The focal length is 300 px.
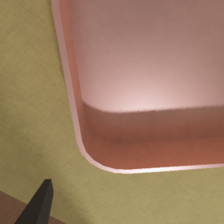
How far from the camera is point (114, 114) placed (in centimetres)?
25.2

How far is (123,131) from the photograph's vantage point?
0.263m

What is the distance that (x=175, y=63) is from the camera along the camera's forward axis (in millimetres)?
225

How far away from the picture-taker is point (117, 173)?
29.9cm

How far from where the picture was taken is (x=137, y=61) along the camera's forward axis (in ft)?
0.735

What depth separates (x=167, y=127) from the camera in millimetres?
261

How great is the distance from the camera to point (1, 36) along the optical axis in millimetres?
215

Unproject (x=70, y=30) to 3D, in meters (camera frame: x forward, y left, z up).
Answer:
(0.205, 0.028, 0.055)

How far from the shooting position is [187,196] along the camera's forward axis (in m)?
0.321

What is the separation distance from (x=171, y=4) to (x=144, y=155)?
0.407 feet

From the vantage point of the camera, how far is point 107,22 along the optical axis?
0.677 feet

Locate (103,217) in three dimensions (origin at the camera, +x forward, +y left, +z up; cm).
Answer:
(34.0, 1.0, -11.9)

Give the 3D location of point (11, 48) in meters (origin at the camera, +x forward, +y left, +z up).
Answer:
(0.220, 0.072, 0.046)
